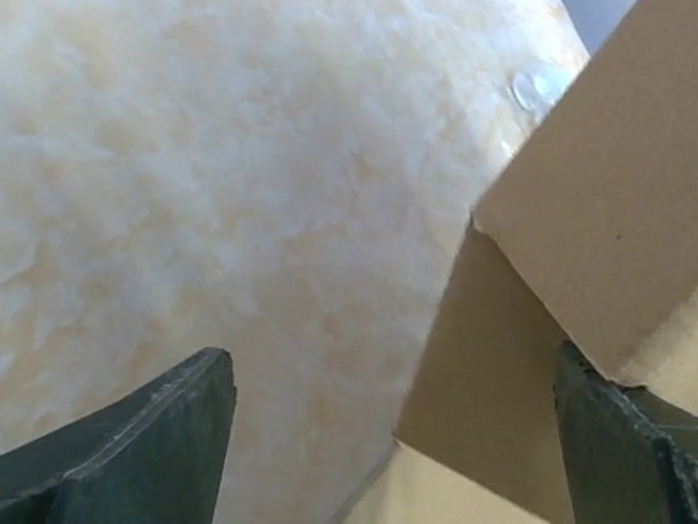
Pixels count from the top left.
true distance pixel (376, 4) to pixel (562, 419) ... 17.1 inches
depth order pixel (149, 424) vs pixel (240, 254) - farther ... pixel (240, 254)
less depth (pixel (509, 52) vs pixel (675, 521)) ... pixel (675, 521)
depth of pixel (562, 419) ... 5.4 inches
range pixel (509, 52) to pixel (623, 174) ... 20.6 inches
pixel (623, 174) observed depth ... 5.4 inches
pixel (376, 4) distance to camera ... 20.1 inches
